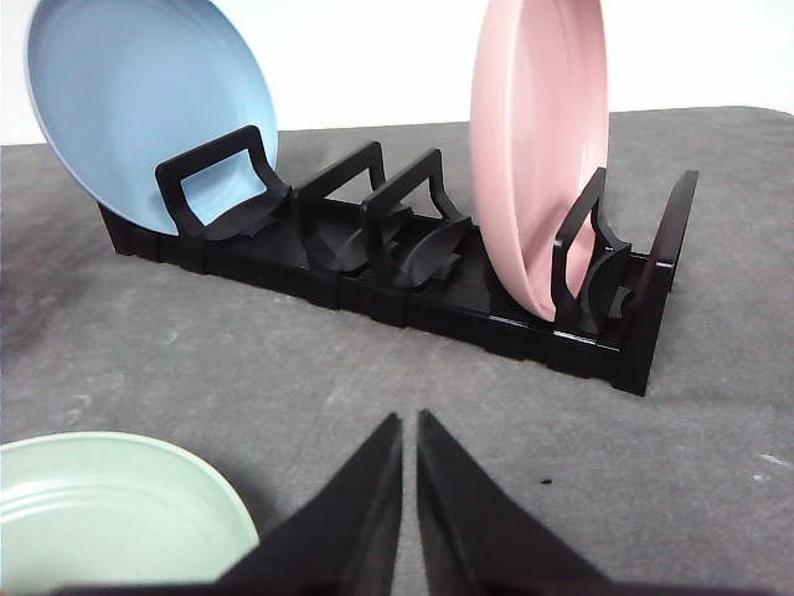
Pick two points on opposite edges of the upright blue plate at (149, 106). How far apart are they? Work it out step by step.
True size ≈ 19.0 cm
Edge pixels: (36, 117), (274, 117)
Apparent size = 274 - 36 = 238 px
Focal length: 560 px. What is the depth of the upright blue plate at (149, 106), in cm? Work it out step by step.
Distance = focal length * true size / apparent size = 560 * 19.0 / 238 = 44.7 cm
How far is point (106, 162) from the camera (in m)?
0.393
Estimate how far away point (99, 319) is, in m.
0.370
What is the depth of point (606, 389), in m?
0.296
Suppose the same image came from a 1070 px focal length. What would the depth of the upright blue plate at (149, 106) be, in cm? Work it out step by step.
Distance = focal length * true size / apparent size = 1070 * 19.0 / 238 = 85.4 cm
